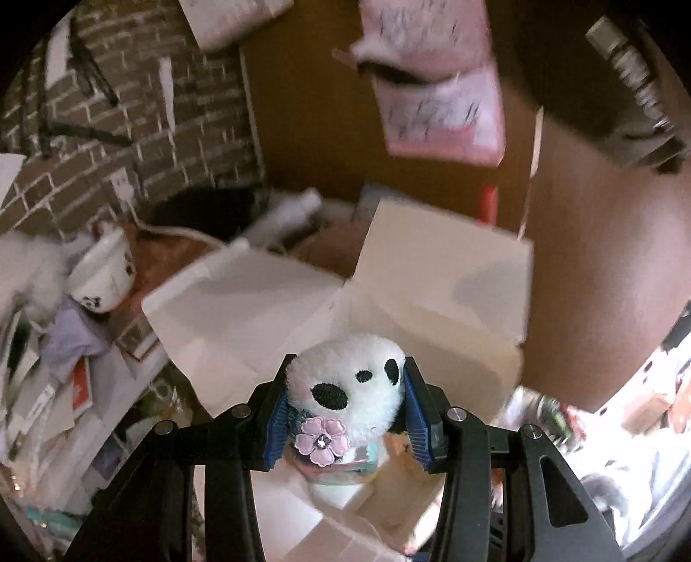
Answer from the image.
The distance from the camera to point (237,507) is 4.0 centimetres.
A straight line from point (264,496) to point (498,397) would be 15.3 centimetres long.
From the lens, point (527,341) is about 46.8 centimetres away.
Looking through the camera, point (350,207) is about 50.5 centimetres away.
